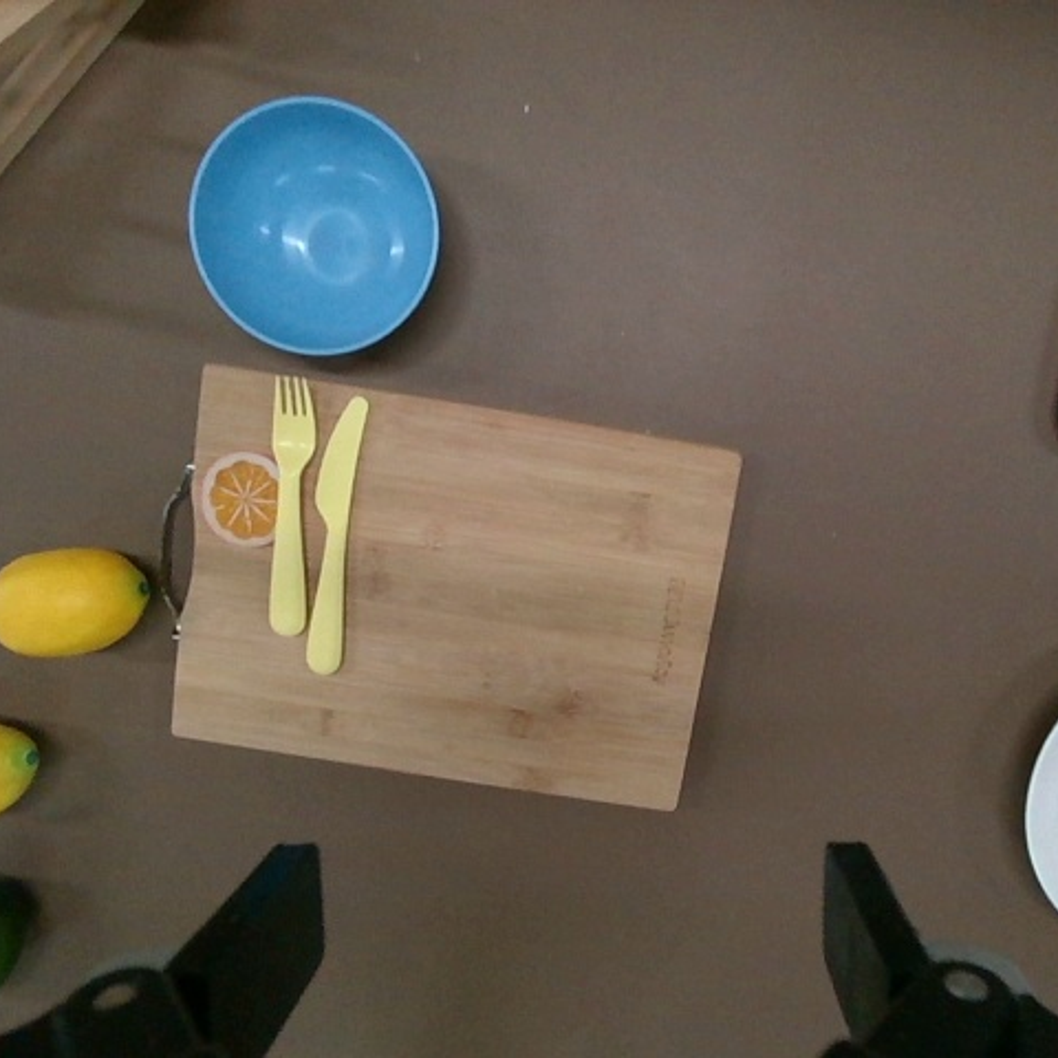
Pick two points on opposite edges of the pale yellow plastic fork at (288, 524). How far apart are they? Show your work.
Physical size: about 15.7 cm
Opposite edges: (282, 633), (297, 378)
Apparent size = sqrt((297 - 282)^2 + (633 - 378)^2) = 255 px
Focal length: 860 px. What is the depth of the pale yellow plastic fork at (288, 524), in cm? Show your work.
Depth = focal length * physical size / apparent size = 860 * 15.7 / 255 = 52.9 cm
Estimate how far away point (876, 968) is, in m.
0.12
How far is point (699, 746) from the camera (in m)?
0.56
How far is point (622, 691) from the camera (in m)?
0.55
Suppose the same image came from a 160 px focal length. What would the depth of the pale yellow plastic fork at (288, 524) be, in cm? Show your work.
Depth = focal length * physical size / apparent size = 160 * 15.7 / 255 = 9.9 cm
